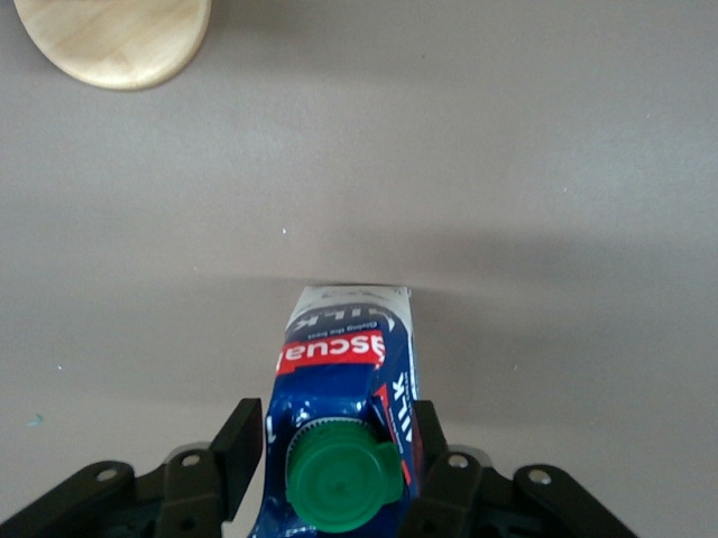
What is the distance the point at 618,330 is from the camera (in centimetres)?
32.1

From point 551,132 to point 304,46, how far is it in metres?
0.18

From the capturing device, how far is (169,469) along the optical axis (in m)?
0.11

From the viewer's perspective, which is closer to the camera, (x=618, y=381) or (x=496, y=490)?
(x=496, y=490)

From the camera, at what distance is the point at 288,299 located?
1.054 ft

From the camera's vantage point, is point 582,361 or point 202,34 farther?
point 582,361

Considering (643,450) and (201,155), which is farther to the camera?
(643,450)

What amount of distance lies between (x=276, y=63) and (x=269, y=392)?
0.24 m

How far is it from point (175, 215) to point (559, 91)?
0.28 meters

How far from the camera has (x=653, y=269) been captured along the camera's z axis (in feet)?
1.03

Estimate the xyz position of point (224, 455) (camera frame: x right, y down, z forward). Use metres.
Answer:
(-0.039, 0.051, 0.121)

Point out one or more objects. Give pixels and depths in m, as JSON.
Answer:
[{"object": "green cap", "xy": [342, 481], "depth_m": 0.130}]

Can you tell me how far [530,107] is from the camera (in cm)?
29.4

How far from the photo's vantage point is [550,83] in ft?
0.95

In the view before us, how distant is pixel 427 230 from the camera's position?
31.1 cm

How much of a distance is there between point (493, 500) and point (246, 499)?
309 mm

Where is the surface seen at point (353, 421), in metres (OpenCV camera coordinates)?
(-0.003, 0.048, 0.140)

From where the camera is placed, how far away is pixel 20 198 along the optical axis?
0.31m
